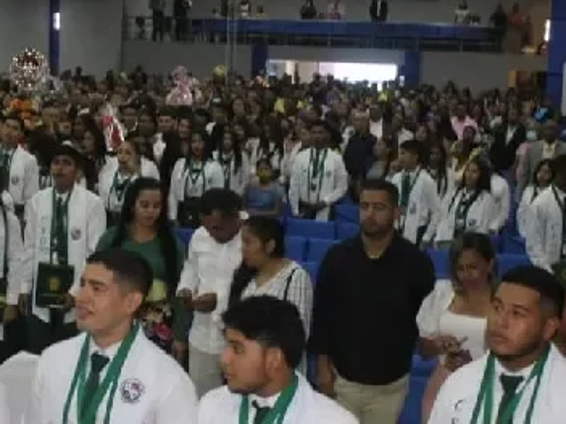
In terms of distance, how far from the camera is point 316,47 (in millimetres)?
38733

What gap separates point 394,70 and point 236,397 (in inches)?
1383

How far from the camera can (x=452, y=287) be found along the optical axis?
6002 mm

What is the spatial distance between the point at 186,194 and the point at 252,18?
28674 millimetres

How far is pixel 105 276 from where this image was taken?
3.97 m

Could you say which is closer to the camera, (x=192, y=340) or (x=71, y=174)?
(x=192, y=340)

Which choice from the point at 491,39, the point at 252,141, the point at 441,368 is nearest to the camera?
the point at 441,368

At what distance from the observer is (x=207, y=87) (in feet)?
83.6

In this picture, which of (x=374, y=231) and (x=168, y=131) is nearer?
(x=374, y=231)

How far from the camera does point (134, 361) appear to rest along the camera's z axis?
397 cm

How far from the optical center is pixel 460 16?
3956 cm

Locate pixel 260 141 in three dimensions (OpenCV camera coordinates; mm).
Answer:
(-276, -855, 16014)

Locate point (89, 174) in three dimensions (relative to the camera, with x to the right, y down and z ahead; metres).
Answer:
(-1.59, -0.31, 10.83)

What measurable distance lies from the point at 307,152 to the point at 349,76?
87.5ft

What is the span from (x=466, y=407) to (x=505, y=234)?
365 inches

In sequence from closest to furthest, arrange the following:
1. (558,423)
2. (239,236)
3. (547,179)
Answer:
(558,423) → (239,236) → (547,179)

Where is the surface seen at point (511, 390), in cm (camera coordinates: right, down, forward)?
(64, 50, 372)

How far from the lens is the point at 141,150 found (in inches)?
471

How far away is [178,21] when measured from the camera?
38.4m

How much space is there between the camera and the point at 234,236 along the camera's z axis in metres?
6.84

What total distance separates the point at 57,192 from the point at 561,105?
21156 millimetres

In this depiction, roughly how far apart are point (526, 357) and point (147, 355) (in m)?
1.12

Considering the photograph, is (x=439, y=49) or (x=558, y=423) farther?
(x=439, y=49)
